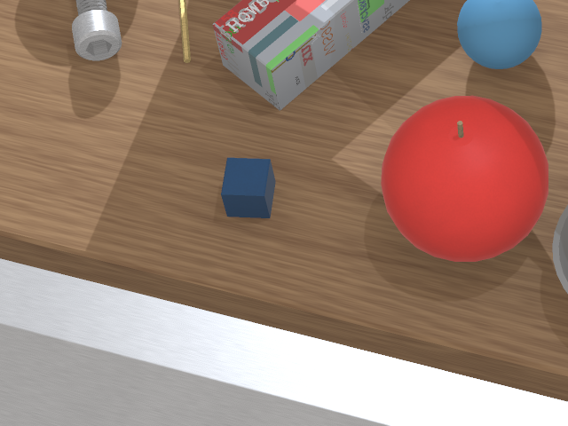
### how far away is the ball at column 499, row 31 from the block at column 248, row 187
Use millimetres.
147 mm

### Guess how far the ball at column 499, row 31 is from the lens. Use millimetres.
974 mm

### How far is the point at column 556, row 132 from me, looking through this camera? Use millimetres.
983 mm

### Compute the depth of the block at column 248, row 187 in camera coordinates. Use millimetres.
962 mm

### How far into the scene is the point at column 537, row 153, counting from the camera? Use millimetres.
911 mm

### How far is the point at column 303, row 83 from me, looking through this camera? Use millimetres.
1011 mm

